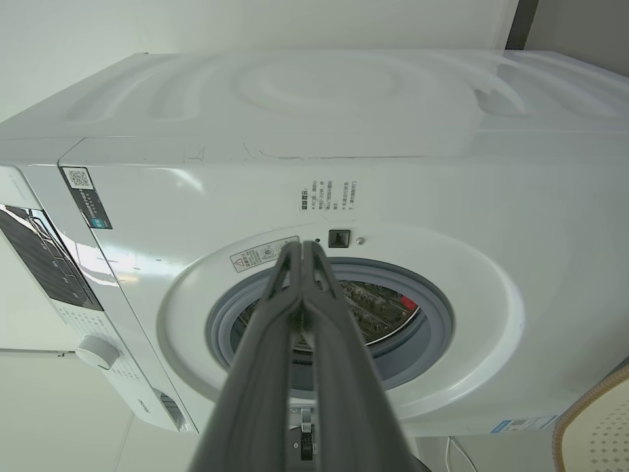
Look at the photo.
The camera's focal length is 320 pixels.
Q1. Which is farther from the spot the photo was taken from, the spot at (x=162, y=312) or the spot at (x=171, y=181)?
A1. The spot at (x=162, y=312)

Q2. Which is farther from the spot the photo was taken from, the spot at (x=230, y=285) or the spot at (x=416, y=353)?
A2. The spot at (x=416, y=353)

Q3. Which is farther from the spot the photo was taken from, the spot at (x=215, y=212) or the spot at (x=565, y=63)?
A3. The spot at (x=565, y=63)

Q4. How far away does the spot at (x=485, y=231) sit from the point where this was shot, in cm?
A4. Around 32.2 cm

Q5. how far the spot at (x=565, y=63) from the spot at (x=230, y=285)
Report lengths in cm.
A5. Around 70.3 cm

